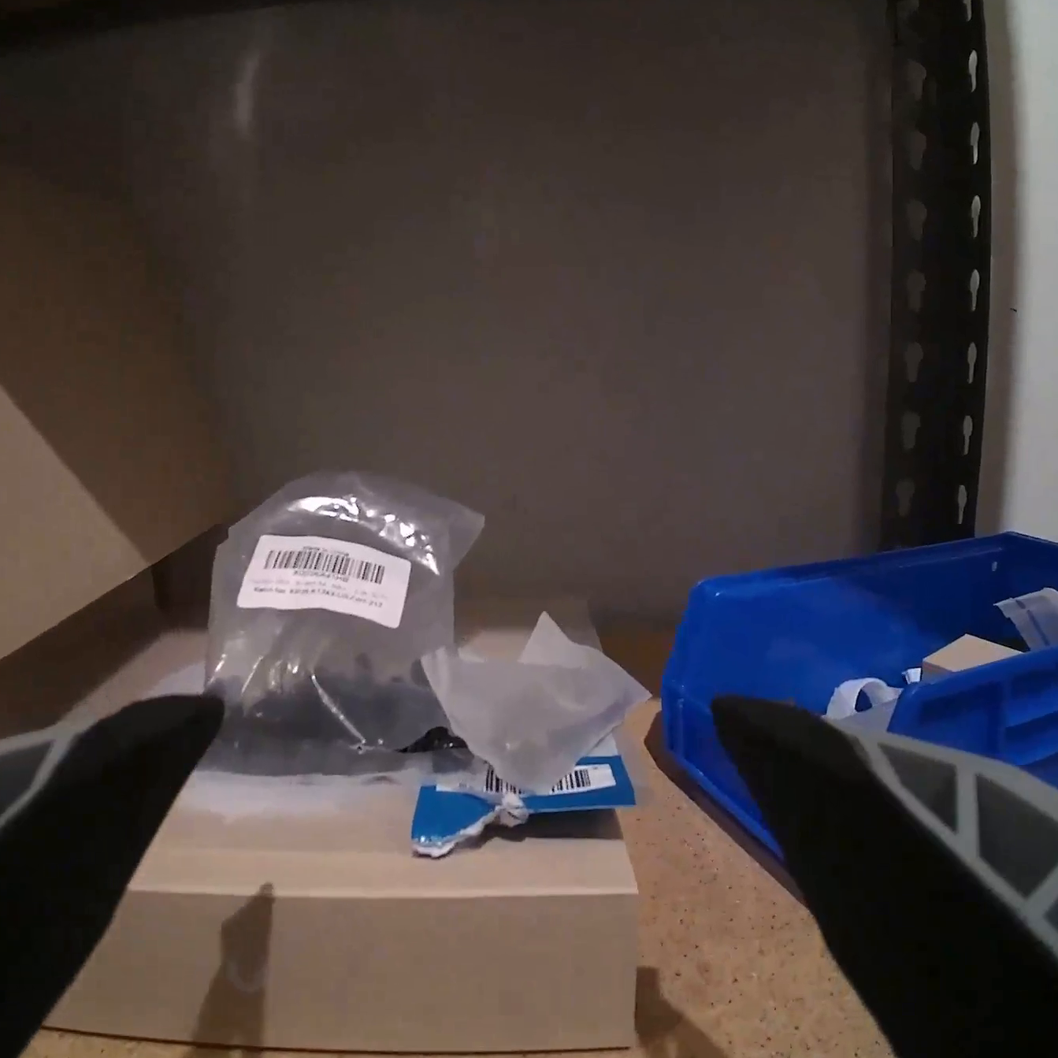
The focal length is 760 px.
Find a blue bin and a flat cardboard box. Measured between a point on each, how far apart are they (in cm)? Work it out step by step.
Blue bin: at (994, 711), depth ≈ 20.1 cm
Flat cardboard box: at (393, 919), depth ≈ 16.3 cm
Difference across the image ≈ 16.9 cm
Depth difference = 20.1 − 16.3 = 3.8 cm
Straight-line distance = √(difference across the image² + depth difference²) = √(16.9² + 3.8²) = 17.3 cm
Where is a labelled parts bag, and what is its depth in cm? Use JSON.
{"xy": [327, 636], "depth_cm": 21.6}
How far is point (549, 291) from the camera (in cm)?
42.0
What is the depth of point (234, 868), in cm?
17.1
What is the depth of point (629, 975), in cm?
16.5
